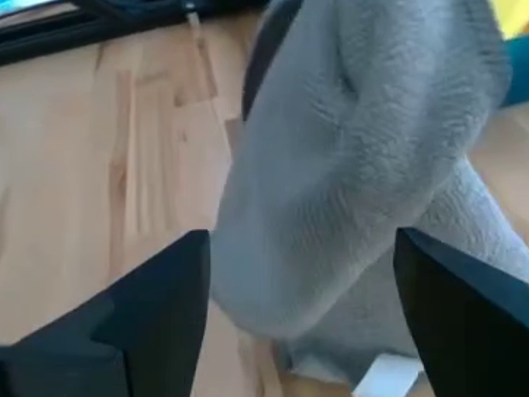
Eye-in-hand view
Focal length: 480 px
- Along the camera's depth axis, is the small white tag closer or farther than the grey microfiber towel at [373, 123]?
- farther
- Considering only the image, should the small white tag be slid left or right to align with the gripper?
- left
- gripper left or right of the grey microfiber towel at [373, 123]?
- left
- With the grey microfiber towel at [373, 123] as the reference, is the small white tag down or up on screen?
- down
